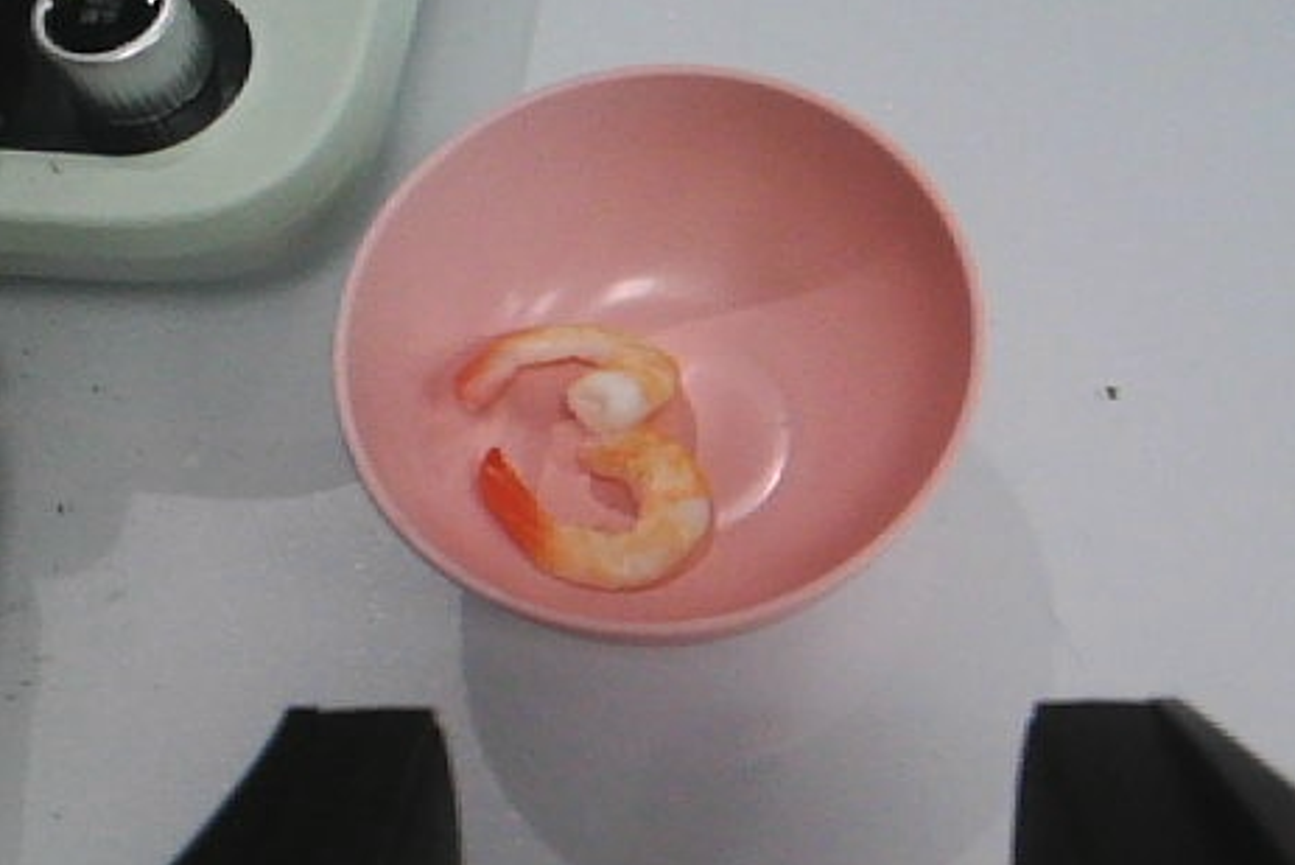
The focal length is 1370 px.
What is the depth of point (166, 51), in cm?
30.7
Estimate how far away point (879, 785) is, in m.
0.302
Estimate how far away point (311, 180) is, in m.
0.316
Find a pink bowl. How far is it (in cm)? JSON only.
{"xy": [717, 214], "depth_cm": 33.6}
